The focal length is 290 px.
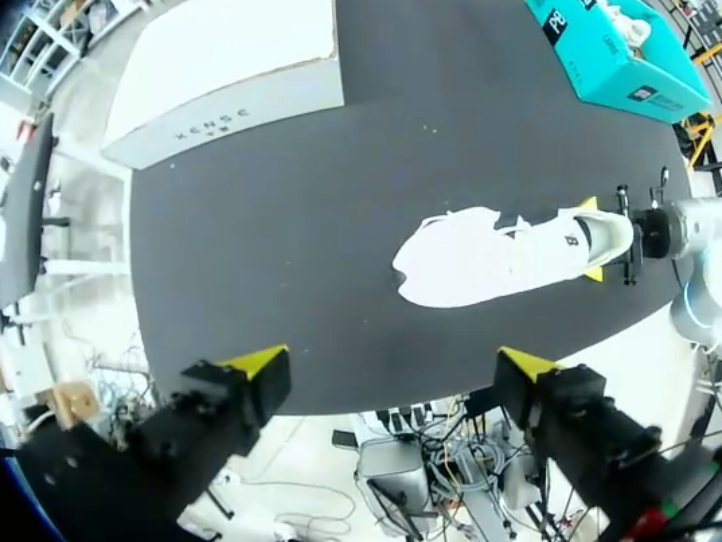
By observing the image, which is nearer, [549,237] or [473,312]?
[549,237]

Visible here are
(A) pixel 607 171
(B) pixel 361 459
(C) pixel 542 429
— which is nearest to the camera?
(C) pixel 542 429

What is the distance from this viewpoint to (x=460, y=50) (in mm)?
326

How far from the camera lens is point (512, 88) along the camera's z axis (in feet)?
1.06

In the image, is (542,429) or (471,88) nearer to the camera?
(542,429)

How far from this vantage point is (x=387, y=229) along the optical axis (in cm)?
33.9

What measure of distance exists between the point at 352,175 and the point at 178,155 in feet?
0.95

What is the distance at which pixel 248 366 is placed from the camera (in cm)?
8.5

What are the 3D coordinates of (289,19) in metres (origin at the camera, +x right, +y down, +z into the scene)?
(-0.100, -0.307, 0.239)

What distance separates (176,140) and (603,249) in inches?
23.68

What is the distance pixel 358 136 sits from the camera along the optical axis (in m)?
0.34

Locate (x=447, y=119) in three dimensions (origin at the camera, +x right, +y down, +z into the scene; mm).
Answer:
(113, -206, 331)

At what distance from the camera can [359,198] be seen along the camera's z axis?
1.116ft

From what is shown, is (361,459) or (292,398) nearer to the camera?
(292,398)

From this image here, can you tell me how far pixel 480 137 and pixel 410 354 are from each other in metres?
0.30

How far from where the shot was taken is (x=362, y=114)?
0.34 m

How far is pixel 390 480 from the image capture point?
0.78 m

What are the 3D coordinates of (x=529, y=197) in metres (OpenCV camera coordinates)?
(0.227, -0.099, 0.327)

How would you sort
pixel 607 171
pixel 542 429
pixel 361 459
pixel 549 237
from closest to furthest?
pixel 542 429
pixel 549 237
pixel 607 171
pixel 361 459

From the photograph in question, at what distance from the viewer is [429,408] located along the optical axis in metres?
0.96

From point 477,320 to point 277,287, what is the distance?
0.26 meters

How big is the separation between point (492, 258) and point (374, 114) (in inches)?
9.49

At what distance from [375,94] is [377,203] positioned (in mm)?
160
